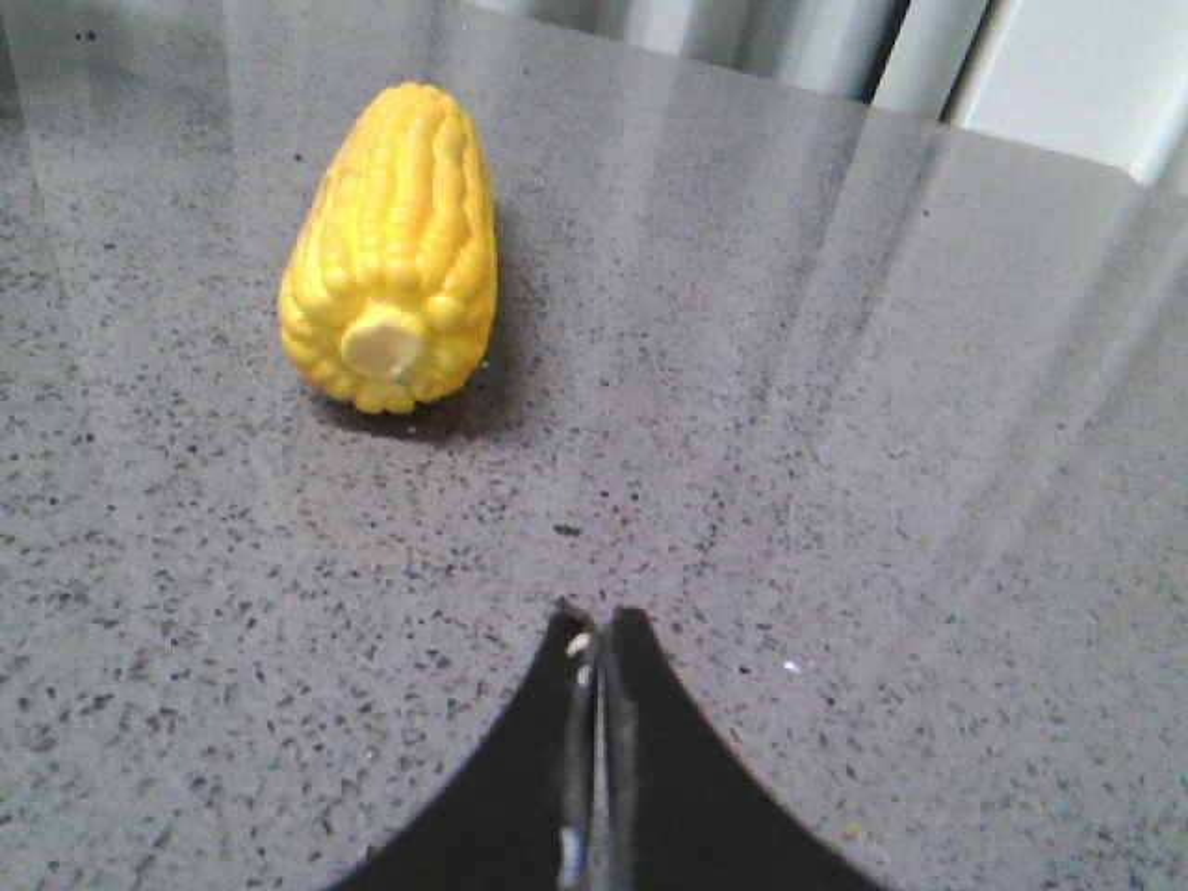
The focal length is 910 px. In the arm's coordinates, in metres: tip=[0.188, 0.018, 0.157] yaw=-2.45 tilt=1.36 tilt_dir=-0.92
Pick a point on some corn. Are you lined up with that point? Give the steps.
Corn: pixel (390, 283)
Spot straight below the gripper: (556, 872)
Offset right in the picture ≈ -0.046 m
Offset up in the picture ≈ 0.104 m
Picture right, in the arm's axes = (cos(yaw), sin(yaw)) = (cos(-2.45), sin(-2.45)) = (-0.770, -0.638)
Picture up, in the arm's axes = (-sin(yaw), cos(yaw)) = (0.638, -0.770)
Move = offset right * picture right + offset up * picture up = -0.046 * (-0.770, -0.638) + 0.104 * (0.638, -0.770) = (0.102, -0.051) m
New position = tip + move = (0.188, 0.018) + (0.102, -0.051) = (0.290, -0.033) m
Distance to move = sqrt(0.102^2 + (-0.051)^2) = 0.114 m
Lined up (within 0.02 m)? 0.114 >= 0.02, so no
